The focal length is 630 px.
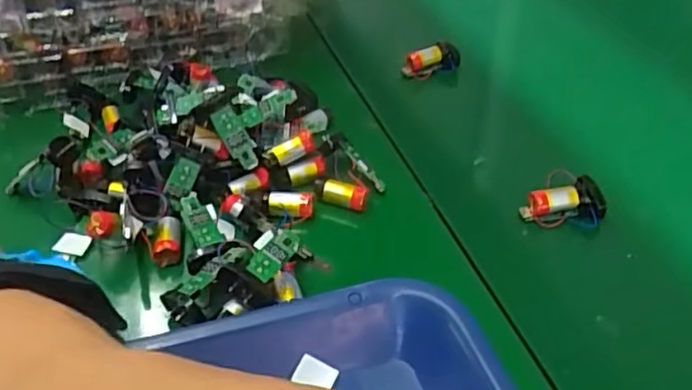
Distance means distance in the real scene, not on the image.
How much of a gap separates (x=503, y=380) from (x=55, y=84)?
409 mm

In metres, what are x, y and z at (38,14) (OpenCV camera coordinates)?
(-0.226, -0.133, 0.461)

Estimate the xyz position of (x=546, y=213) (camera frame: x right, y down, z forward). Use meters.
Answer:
(0.132, 0.012, 0.414)

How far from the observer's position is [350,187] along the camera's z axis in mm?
417

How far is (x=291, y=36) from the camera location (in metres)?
0.562

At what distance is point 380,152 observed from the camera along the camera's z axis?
0.510m

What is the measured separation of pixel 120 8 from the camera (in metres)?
0.478

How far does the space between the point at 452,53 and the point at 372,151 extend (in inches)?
4.93

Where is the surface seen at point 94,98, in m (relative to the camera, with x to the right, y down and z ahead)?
(-0.199, -0.076, 0.496)

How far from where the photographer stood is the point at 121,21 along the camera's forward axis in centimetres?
48.5

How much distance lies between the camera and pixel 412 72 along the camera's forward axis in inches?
22.14

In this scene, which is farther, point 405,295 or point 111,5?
point 111,5

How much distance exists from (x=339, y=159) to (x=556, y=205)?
15.6cm

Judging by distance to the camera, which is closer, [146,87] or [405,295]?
[405,295]

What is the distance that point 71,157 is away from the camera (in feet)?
1.390

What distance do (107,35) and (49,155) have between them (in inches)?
5.04

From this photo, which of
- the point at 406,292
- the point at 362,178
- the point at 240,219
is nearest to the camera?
the point at 406,292

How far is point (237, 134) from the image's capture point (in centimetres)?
39.7

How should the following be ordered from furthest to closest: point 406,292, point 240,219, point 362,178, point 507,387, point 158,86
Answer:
1. point 158,86
2. point 362,178
3. point 240,219
4. point 406,292
5. point 507,387

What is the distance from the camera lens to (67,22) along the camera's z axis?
18.56 inches

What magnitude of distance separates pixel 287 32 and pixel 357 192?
0.213m

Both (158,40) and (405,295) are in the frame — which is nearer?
(405,295)

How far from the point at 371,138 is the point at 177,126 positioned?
0.529 feet
